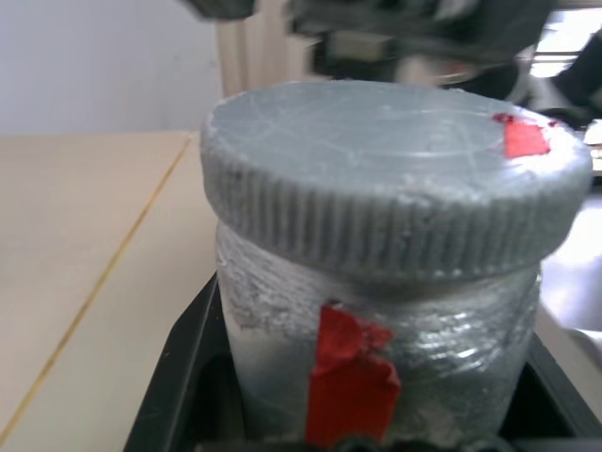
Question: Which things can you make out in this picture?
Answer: Silver lidded container, red tape pieces, black gripper parts, pale surface with a yellow line

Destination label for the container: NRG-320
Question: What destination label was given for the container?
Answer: The container's destination label is NRG-320.

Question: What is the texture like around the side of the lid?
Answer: It has vertical ridges all the way around.

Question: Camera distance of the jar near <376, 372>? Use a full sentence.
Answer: The image puts the jar near <376, 372> at a depth of 6.0 centimeters.

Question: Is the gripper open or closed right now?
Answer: It looks open, with its dark parts spread to either side of the container.

